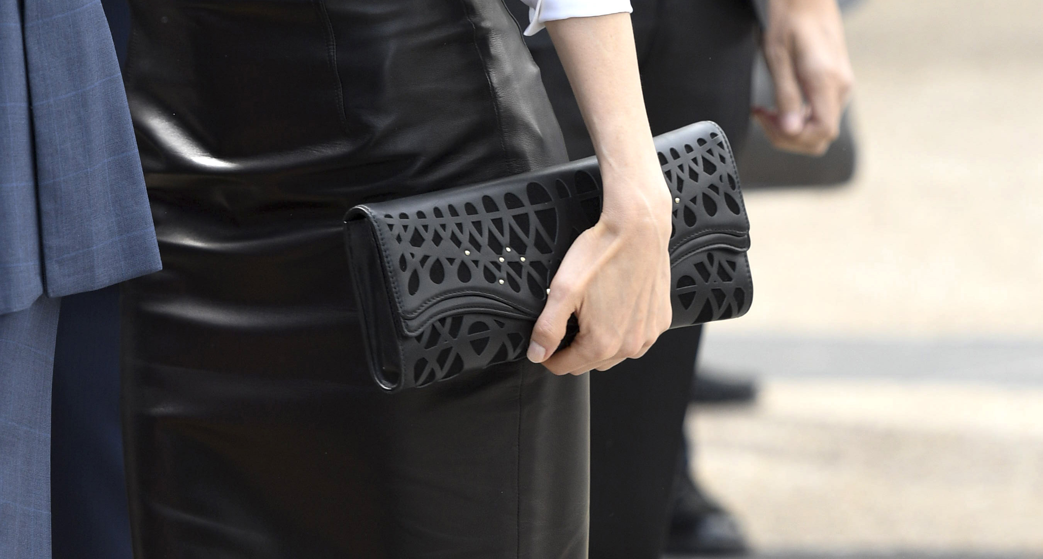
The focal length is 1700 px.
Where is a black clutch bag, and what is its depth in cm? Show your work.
Position in the image: (514, 254)
Edge pixels: (358, 300), (743, 206)
Apparent size = sqrt((743 - 358)**2 + (300 - 206)**2) = 396 px
True size ~ 27.0 cm
Depth = focal length * true size / apparent size = 1700 * 27.0 / 396 = 115.9 cm
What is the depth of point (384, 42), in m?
1.14
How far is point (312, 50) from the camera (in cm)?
115.4
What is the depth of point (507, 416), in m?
1.20
